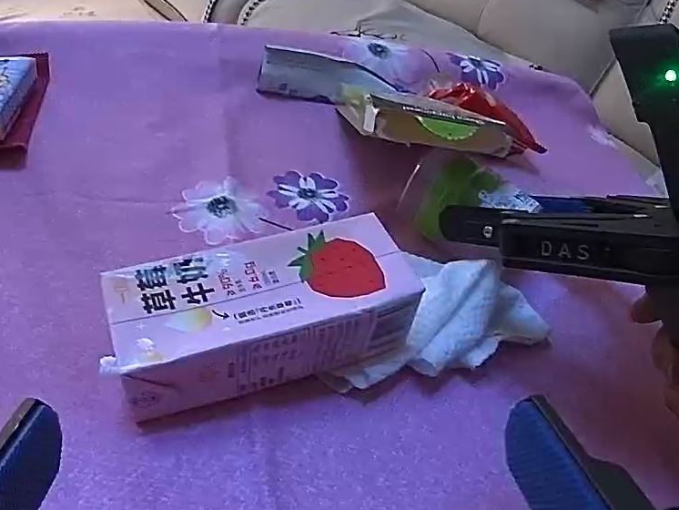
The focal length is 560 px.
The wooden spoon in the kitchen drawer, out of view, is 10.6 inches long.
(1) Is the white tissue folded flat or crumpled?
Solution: It's crumpled.
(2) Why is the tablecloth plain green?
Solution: It isn't; it's purple with flowers.
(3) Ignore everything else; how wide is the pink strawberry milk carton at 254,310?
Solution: ~5.9 cm.
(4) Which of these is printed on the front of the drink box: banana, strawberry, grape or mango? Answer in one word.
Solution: Strawberry
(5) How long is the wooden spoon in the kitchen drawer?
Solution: The wooden spoon is 10.6 inches long.
